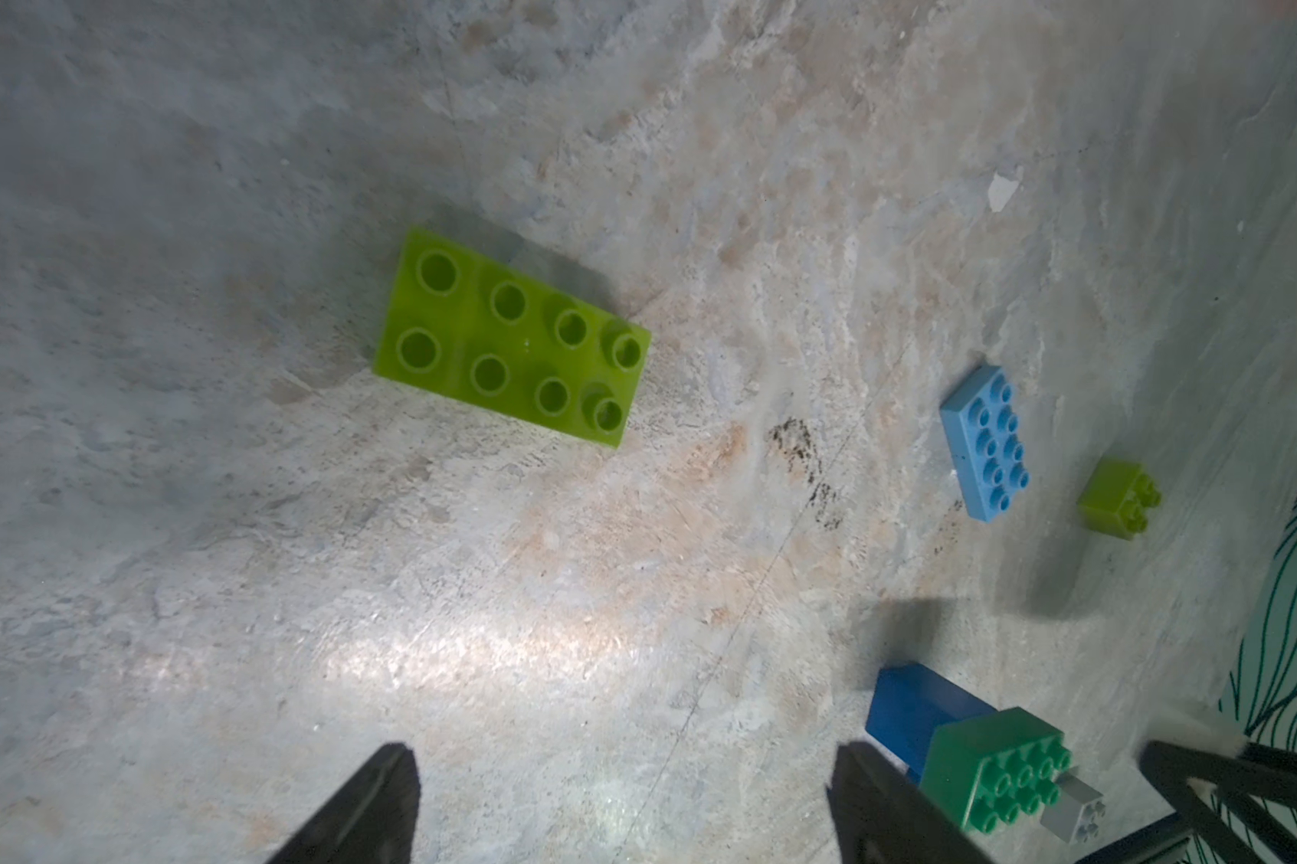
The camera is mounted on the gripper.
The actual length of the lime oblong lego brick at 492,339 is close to 6.4 centimeters.
